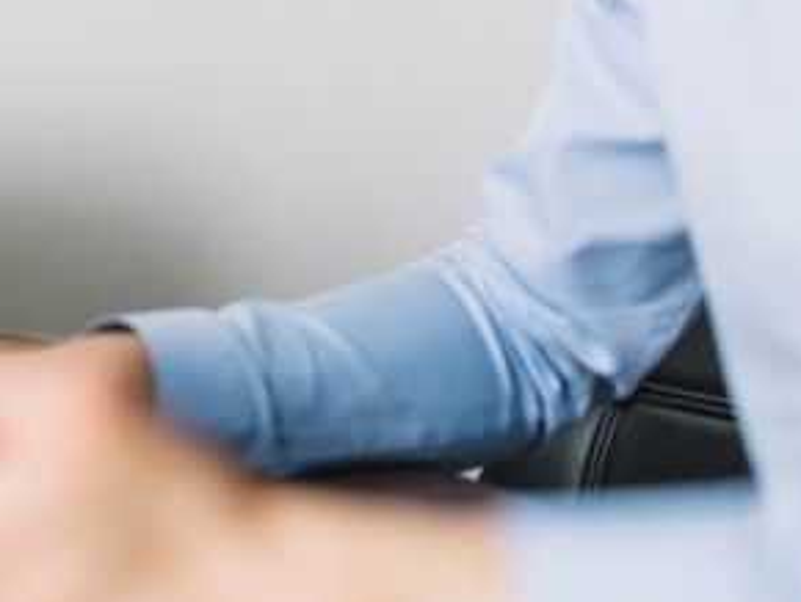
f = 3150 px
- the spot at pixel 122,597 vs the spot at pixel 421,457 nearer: the spot at pixel 122,597
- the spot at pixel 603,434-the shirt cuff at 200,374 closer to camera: the shirt cuff at 200,374
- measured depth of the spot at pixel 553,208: 5.0 feet
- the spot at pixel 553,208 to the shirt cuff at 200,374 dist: 0.7 feet
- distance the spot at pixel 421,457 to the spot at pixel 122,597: 1.9 feet
